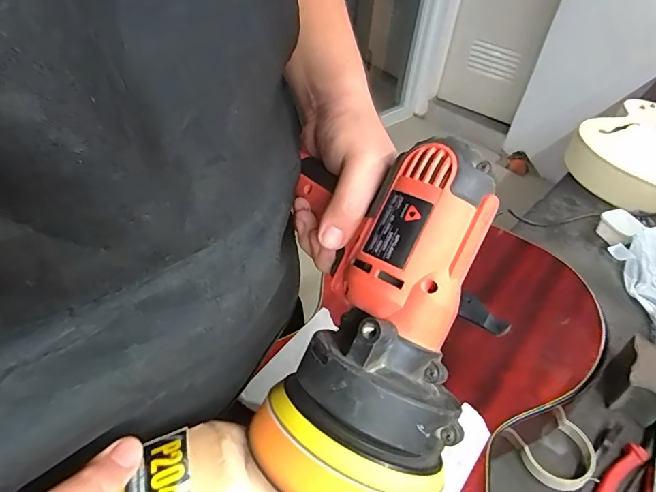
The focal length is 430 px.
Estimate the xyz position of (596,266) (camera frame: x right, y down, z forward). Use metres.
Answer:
(0.532, 0.040, 0.802)

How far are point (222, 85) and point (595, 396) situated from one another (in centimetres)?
65.0

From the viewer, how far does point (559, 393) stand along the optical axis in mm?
437

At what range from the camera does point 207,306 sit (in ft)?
0.829

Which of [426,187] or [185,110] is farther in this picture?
[426,187]

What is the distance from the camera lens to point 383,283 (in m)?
0.262

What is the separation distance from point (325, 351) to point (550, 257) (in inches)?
18.84

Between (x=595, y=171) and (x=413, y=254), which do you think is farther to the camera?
(x=595, y=171)

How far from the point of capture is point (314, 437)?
23.0 cm

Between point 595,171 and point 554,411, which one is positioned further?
point 595,171

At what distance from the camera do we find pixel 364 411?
0.744 ft

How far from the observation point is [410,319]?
0.254 m

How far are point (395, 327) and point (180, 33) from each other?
0.604 feet

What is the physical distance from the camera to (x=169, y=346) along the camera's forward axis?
0.779 feet

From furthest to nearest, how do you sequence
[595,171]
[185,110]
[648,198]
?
[595,171]
[648,198]
[185,110]

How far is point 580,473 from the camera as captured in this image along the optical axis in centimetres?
49.4

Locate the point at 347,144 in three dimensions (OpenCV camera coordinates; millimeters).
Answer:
(14, -72, 302)

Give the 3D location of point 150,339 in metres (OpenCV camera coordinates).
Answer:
(-0.091, 0.049, 0.233)

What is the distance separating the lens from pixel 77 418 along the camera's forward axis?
0.687 feet

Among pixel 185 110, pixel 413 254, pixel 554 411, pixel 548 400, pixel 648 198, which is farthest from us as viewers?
pixel 648 198

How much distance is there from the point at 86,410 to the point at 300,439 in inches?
4.08

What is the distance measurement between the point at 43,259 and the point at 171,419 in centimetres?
19.7

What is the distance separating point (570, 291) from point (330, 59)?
439 millimetres
